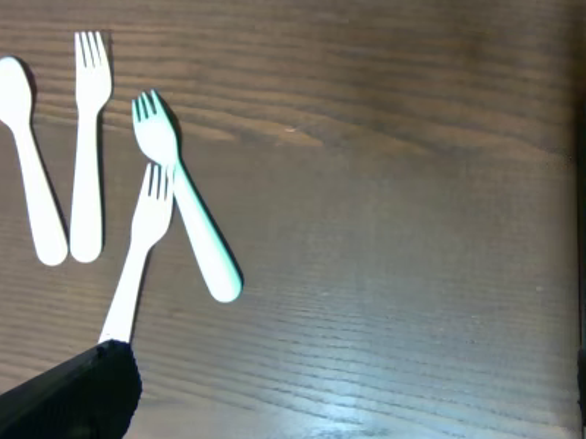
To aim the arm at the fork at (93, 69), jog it 7 inches to the left and 0 inches up.
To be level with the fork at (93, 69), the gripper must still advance 11 inches.
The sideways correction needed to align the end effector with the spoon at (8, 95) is 10 inches to the left.
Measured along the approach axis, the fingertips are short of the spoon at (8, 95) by 11 inches.
